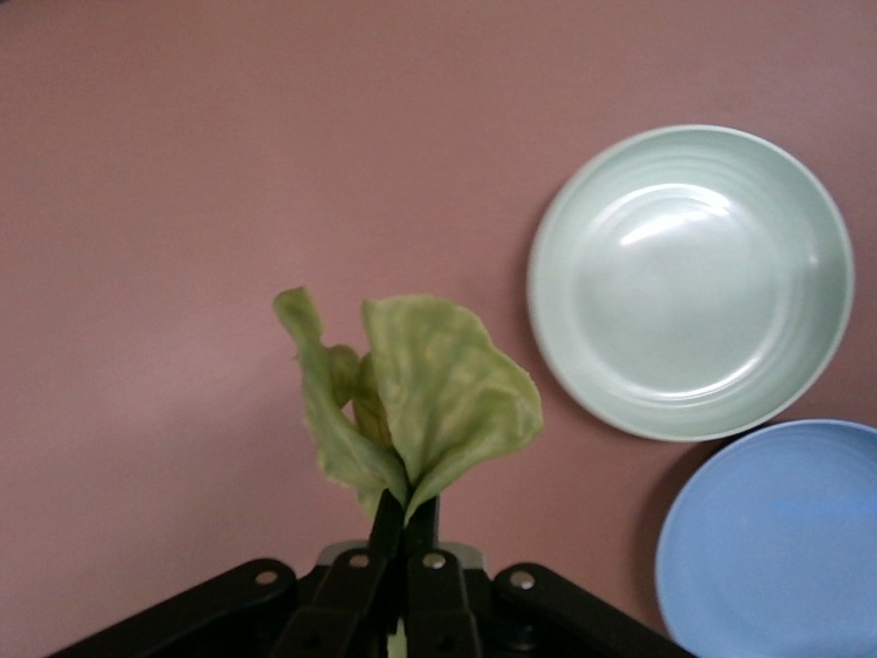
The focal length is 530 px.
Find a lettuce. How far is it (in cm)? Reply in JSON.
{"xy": [403, 417], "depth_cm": 14.7}
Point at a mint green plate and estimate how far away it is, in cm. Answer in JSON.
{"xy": [689, 277], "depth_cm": 34.4}
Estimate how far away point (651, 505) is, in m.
0.357
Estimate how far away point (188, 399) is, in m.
0.370
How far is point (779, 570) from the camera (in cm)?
35.1
